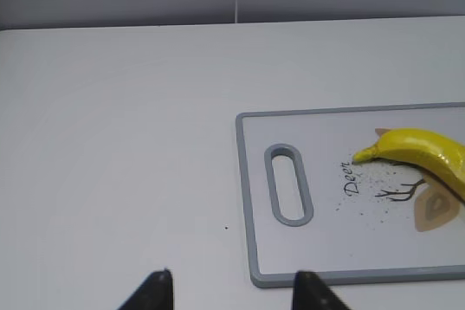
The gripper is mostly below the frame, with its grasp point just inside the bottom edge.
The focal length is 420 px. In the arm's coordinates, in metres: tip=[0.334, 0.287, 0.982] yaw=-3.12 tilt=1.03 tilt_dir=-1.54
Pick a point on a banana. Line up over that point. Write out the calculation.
Banana: at (427, 150)
Going straight down, the gripper lands: below the picture
Gap right in the picture ≈ 0.200 m
Gap up in the picture ≈ 0.258 m
Picture right, in the arm's axes = (cos(yaw), sin(yaw)) = (cos(-3.12), sin(-3.12)) = (-1.000, -0.022)
Picture up, in the arm's axes = (-sin(yaw), cos(yaw)) = (0.022, -1.000)
Move = gap right × picture right + gap up × picture up = 0.200 × (-1.000, -0.022) + 0.258 × (0.022, -1.000) = (-0.194, -0.262) m
Goal = tip + move = (0.334, 0.287) + (-0.194, -0.262) = (0.140, 0.025) m
Length of the move = √((-0.194)² + (-0.262)²) = 0.326 m
Lined up already (within 0.02 m)? 0.326 ≥ 0.02, so no
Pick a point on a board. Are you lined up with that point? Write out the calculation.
Board: at (375, 222)
Going straight down, the gripper lands: below the picture
Gap right in the picture ≈ 0.140 m
Gap up in the picture ≈ 0.186 m
Picture right, in the arm's axes = (cos(yaw), sin(yaw)) = (cos(-3.12), sin(-3.12)) = (-1.000, -0.022)
Picture up, in the arm's axes = (-sin(yaw), cos(yaw)) = (0.022, -1.000)
Move = gap right × picture right + gap up × picture up = 0.140 × (-1.000, -0.022) + 0.186 × (0.022, -1.000) = (-0.136, -0.189) m
Goal = tip + move = (0.334, 0.287) + (-0.136, -0.189) = (0.198, 0.098) m
Length of the move = √((-0.136)² + (-0.189)²) = 0.233 m
Lined up (within 0.02 m)? 0.233 ≥ 0.02, so no
